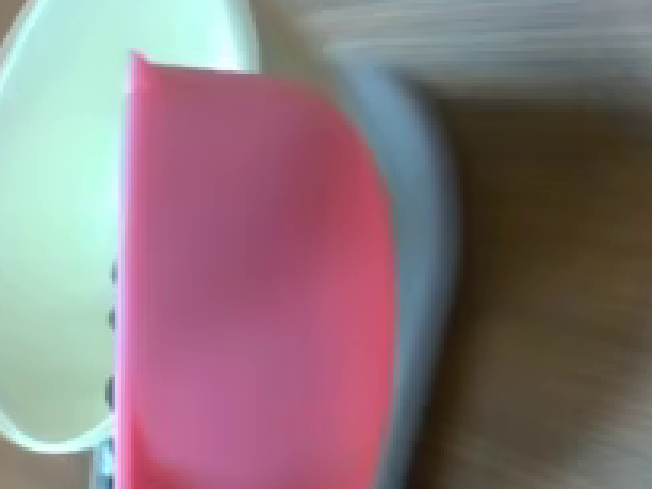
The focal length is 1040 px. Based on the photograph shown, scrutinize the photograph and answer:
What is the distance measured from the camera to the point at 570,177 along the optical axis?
32.1 centimetres

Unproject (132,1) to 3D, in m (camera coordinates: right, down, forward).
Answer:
(-0.067, -0.082, 0.357)

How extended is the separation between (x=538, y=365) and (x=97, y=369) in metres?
0.159

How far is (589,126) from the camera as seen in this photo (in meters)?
0.320

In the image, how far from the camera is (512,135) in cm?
33.9

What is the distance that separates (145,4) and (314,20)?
0.083 metres

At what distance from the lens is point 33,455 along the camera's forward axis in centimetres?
51.4

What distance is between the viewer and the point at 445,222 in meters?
0.339

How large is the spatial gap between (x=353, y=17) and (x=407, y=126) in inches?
3.09

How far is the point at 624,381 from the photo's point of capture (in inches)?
11.58

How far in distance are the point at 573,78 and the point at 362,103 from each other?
2.47 inches

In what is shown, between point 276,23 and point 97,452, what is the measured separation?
25.5 cm

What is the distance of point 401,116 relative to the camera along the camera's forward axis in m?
0.344

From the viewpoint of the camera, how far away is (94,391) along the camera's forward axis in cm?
36.8

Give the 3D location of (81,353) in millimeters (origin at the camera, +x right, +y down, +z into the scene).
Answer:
(-92, 41, 379)

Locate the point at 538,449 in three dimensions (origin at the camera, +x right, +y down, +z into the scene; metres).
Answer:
(0.060, 0.060, 0.308)

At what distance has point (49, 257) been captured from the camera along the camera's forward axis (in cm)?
39.1
